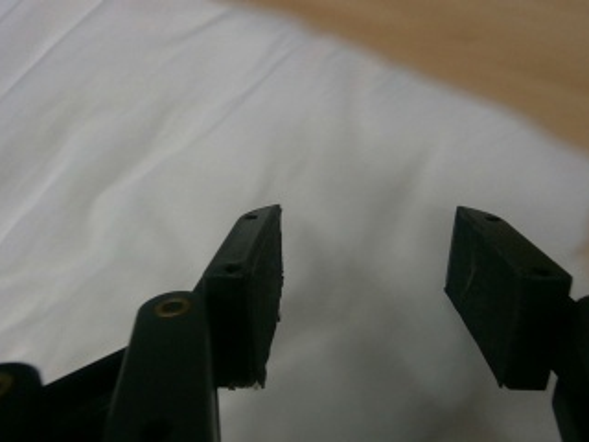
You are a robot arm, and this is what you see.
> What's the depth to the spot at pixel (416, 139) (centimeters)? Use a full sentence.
The z-distance from the camera to the spot at pixel (416, 139) is 16.5 centimeters.
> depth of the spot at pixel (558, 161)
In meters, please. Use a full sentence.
In this image, the depth of the spot at pixel (558, 161) is roughly 0.149 meters.
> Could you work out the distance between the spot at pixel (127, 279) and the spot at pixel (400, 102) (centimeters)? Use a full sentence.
The spot at pixel (127, 279) and the spot at pixel (400, 102) sit about 13.7 centimeters from each other.
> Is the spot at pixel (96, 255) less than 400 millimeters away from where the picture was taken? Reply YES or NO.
YES.
